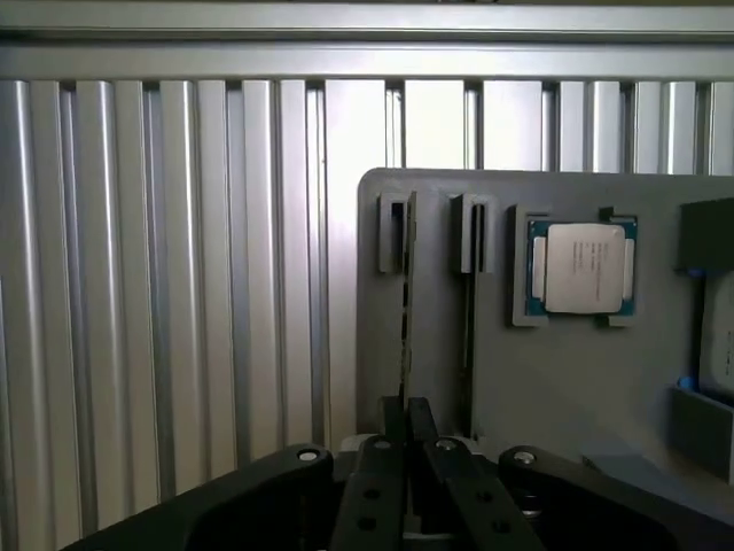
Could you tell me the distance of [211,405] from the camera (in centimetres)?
22.8

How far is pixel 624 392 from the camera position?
0.752 ft

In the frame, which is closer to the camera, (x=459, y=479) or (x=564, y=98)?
(x=459, y=479)

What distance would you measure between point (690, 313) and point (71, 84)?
0.331 meters

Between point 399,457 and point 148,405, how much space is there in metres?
0.172

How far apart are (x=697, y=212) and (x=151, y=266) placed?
267 mm

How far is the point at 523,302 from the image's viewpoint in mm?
214

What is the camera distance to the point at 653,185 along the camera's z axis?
22.5cm

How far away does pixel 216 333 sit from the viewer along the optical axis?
22.7 cm

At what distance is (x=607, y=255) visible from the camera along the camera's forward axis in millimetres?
211

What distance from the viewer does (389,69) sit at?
0.223 meters

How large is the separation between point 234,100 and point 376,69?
7.3 centimetres

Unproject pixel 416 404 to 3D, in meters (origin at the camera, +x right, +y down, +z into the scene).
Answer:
(0.016, 0.039, 0.143)

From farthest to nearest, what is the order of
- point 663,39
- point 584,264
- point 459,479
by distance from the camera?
point 663,39
point 584,264
point 459,479

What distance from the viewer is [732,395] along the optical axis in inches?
8.09

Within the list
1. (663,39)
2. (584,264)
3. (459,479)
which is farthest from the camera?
(663,39)

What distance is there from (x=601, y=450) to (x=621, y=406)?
0.025m

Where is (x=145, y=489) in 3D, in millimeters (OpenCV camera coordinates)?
(-113, 106, 228)

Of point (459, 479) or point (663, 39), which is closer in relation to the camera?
point (459, 479)

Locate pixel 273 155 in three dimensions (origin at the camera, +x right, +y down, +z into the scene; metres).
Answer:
(-0.046, -0.062, 0.225)

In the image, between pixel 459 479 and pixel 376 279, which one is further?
pixel 376 279

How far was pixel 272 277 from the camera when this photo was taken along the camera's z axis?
227 millimetres

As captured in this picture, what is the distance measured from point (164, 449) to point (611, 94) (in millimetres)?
292
